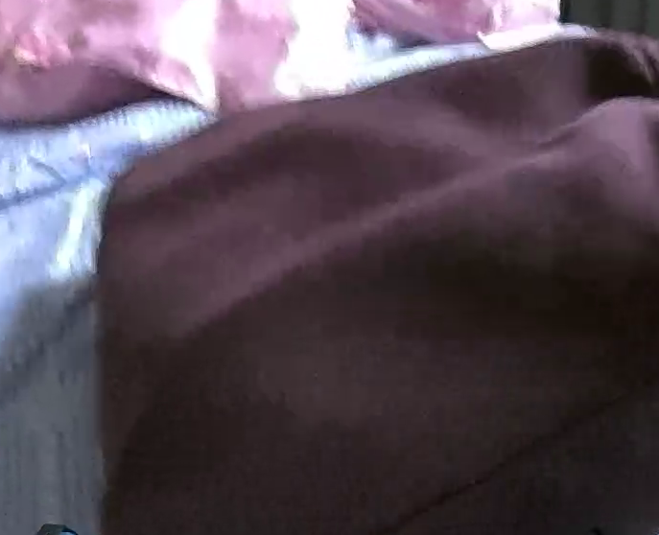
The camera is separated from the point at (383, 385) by 12.8 centimetres.
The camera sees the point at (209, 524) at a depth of 11.7 centimetres.
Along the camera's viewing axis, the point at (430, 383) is 12.7 centimetres out.
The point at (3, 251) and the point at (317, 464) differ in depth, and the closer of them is the point at (317, 464).
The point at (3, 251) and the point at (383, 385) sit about 28.4 centimetres from each other.
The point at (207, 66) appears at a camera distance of 43.4 centimetres.
